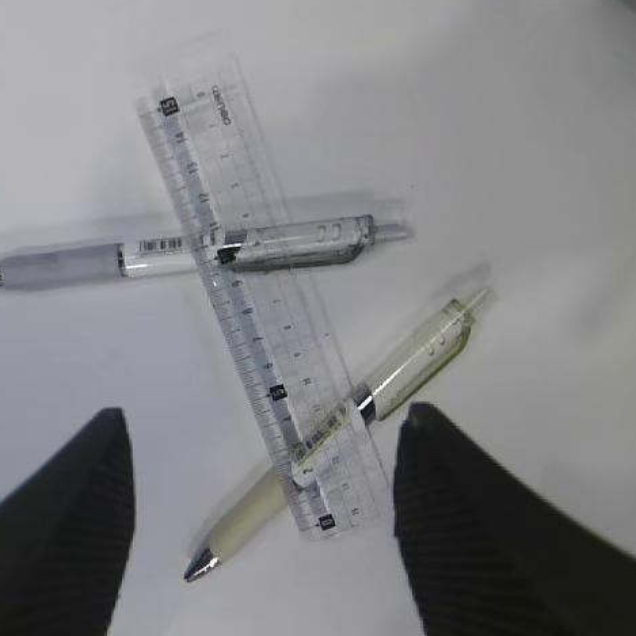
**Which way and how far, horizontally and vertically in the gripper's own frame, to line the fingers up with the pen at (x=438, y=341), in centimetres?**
right: 6.2 / down: 3.8

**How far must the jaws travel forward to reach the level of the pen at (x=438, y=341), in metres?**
0.098

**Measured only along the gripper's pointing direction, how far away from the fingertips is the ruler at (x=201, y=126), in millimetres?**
123

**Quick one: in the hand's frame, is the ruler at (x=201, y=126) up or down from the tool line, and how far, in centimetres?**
up: 3.0

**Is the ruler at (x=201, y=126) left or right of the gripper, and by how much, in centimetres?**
left: 1.8

